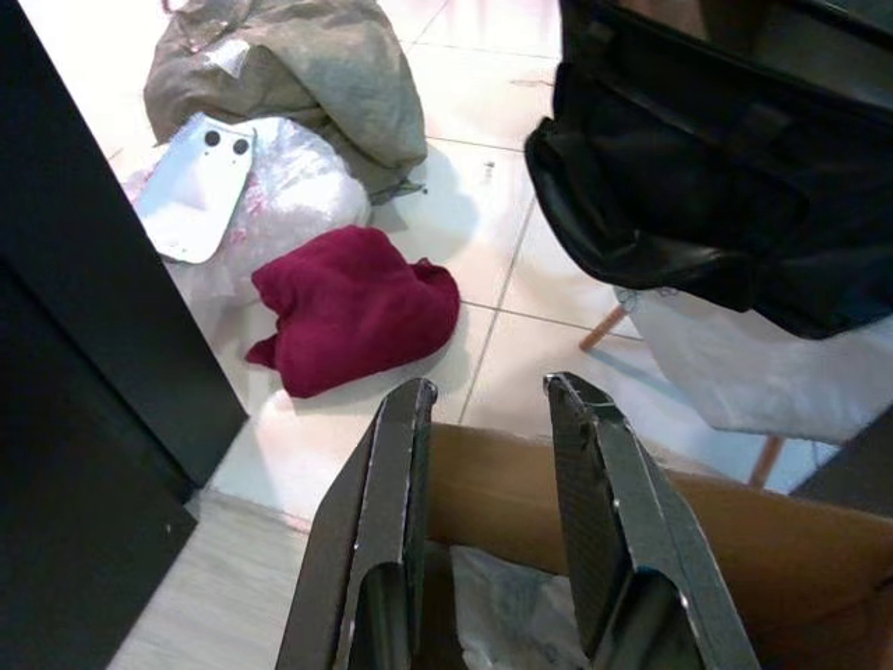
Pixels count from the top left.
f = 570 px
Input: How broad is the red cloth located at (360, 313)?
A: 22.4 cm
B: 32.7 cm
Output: B: 32.7 cm
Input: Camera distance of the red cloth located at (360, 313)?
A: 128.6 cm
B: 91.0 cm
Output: B: 91.0 cm
